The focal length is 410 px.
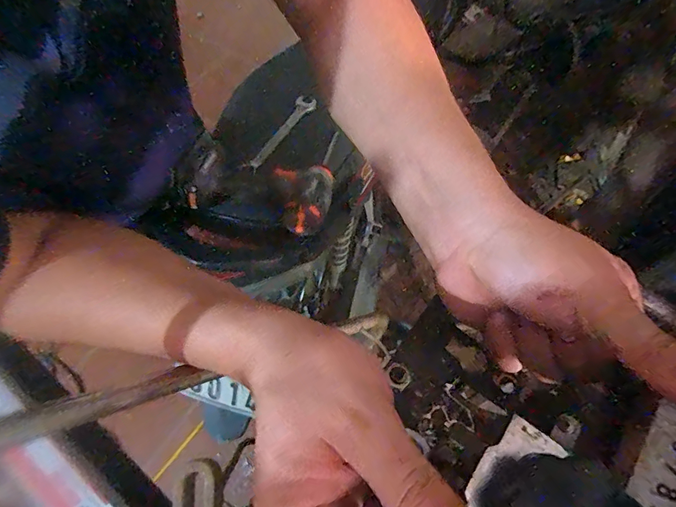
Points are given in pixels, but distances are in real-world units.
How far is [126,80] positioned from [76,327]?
197mm

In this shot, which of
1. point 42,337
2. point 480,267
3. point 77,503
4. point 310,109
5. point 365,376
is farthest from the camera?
point 310,109

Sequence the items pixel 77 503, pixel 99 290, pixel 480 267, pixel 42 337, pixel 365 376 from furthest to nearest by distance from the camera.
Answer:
pixel 77 503 > pixel 99 290 > pixel 42 337 > pixel 480 267 > pixel 365 376

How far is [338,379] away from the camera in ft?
0.60

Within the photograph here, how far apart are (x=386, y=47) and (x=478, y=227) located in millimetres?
148

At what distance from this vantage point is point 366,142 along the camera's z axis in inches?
11.84

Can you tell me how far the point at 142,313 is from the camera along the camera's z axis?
0.32m

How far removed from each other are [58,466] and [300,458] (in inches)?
16.26

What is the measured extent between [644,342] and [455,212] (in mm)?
111

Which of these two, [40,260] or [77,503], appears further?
[77,503]

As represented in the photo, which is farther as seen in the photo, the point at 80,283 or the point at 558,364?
the point at 80,283

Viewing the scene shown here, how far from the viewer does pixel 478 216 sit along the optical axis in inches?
9.11

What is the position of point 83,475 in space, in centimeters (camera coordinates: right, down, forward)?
(-26.9, 23.5, 43.5)

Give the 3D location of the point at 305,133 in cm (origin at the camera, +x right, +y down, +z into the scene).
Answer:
(-5.5, -20.3, 69.7)

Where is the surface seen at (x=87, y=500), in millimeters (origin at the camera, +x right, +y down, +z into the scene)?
(-260, 256, 425)

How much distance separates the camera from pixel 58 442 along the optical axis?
442 millimetres

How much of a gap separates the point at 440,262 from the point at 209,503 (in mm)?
232

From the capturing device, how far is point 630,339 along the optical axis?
0.19 metres

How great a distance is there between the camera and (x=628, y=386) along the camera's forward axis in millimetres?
202

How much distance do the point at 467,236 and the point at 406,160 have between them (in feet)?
0.23

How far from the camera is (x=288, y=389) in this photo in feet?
0.62

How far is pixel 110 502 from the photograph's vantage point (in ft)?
1.39

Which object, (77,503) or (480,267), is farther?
(77,503)
